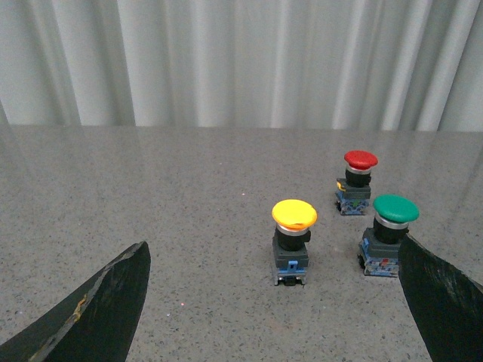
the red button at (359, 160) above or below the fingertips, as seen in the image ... Above.
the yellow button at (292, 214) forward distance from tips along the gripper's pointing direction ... 5.2 inches.
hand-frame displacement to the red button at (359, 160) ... 5.0 inches right, 3.2 inches down and 9.4 inches forward.
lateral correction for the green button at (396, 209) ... Right.
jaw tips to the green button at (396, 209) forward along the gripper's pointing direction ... 5.4 inches.
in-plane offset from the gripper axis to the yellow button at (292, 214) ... 1.3 inches right and 3.3 inches down.
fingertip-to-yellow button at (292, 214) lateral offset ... 1.3 inches right.
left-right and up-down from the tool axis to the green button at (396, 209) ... 4.9 inches right and 3.2 inches down.
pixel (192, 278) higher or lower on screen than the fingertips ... Lower.
